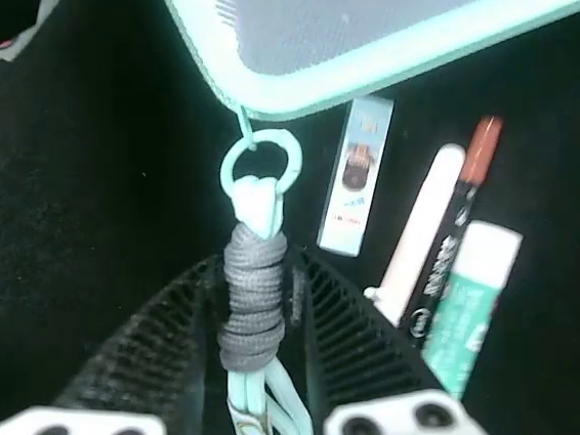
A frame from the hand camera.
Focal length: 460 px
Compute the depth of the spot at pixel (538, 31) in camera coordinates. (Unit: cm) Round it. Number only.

19

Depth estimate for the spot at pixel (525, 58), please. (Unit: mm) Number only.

195

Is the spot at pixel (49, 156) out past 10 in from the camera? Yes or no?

No

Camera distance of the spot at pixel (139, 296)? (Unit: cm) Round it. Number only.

20

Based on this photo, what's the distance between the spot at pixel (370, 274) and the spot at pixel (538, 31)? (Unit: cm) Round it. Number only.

12

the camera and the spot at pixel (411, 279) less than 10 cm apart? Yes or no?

No

